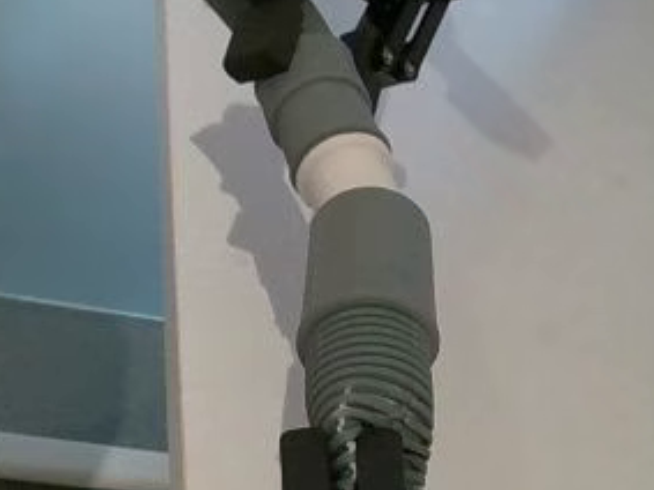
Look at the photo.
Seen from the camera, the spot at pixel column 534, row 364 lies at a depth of 0.404 m.
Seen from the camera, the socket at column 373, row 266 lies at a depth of 0.201 m.
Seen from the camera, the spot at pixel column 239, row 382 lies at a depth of 0.324 m.
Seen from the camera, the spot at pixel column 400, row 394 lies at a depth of 0.178 m.
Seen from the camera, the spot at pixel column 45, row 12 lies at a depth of 1.232 m.
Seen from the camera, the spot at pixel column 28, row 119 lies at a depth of 1.356 m.
